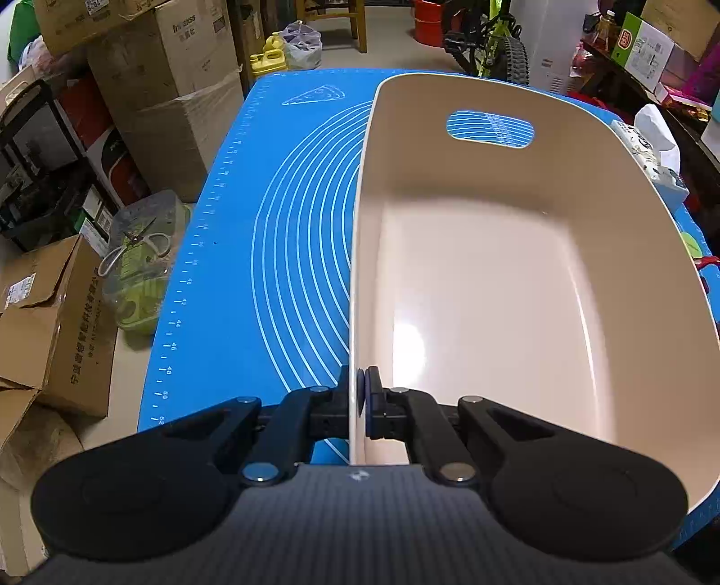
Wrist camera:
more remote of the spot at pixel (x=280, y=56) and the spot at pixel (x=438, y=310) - The spot at pixel (x=280, y=56)
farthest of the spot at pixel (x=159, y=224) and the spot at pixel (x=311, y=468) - The spot at pixel (x=159, y=224)
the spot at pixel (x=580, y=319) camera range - 24.0 centimeters
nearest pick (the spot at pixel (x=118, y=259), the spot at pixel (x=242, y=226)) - The spot at pixel (x=242, y=226)
